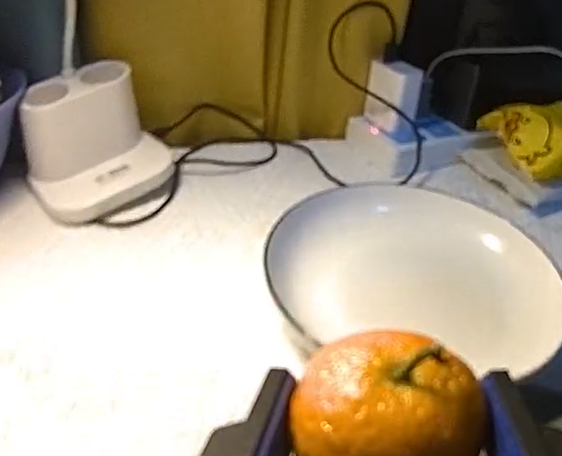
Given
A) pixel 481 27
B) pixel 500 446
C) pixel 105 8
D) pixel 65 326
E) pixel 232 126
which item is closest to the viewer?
pixel 500 446

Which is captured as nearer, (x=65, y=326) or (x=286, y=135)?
(x=65, y=326)

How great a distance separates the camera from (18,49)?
33.3 centimetres

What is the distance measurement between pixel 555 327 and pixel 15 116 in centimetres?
38.4

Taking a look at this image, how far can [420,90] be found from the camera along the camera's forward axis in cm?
44.3

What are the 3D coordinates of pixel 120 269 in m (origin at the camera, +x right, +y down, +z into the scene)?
(-0.099, 0.024, 0.298)

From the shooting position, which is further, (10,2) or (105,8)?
(105,8)

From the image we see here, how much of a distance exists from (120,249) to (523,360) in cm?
24.7

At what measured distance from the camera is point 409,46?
18.86 inches

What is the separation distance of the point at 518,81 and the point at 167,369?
40.6 centimetres

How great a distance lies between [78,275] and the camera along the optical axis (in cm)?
29.1

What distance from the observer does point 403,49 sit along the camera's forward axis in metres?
0.477

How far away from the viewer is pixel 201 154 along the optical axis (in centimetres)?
42.7

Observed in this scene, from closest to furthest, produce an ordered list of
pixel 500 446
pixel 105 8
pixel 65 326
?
pixel 500 446
pixel 65 326
pixel 105 8

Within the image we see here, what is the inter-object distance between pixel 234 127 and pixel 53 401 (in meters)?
0.301

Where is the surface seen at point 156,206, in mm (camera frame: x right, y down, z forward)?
(-89, -16, 357)

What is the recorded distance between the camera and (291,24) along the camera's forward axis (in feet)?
1.298

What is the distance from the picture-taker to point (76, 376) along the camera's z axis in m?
0.230

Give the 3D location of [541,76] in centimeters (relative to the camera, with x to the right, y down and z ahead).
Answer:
(25.4, -15.8, 44.5)

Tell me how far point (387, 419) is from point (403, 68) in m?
0.376

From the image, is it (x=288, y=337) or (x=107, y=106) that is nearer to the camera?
(x=288, y=337)

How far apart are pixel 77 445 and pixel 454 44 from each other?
0.496 metres

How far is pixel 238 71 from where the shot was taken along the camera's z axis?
0.412m
